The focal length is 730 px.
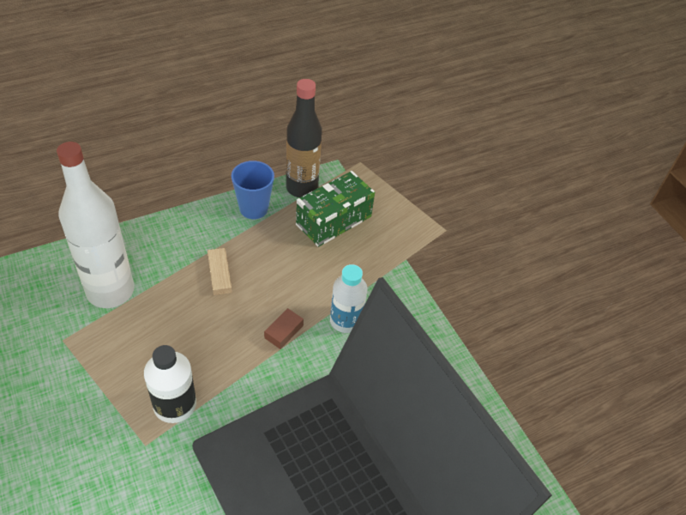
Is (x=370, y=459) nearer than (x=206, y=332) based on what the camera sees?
Yes

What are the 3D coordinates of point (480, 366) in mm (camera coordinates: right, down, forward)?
(404, 318, 2134)

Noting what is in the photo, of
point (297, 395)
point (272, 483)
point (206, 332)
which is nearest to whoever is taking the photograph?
point (272, 483)

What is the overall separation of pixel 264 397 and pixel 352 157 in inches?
66.66

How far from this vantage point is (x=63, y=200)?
994 mm

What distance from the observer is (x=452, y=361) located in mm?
1130

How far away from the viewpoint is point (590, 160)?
8.980 feet

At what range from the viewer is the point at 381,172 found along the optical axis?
2.615 metres

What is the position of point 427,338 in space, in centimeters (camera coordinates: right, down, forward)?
(10.5, 10.1, 90.4)

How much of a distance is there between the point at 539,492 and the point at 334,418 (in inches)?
13.23

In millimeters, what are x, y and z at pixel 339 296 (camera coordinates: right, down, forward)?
(-6, 58, 1086)

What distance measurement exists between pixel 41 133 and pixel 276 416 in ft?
6.504

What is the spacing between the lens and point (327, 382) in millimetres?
1078

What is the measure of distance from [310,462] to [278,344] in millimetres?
196

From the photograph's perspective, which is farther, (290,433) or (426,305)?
(426,305)

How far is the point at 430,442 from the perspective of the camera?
3.042 feet

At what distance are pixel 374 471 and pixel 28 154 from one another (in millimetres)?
2036

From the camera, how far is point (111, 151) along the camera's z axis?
101.76 inches

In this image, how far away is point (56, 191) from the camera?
2445 millimetres

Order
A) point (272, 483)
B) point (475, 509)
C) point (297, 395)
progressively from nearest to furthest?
point (475, 509), point (272, 483), point (297, 395)

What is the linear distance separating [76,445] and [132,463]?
0.275 feet

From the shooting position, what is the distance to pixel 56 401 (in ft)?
3.414

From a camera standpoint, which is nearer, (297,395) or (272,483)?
(272,483)
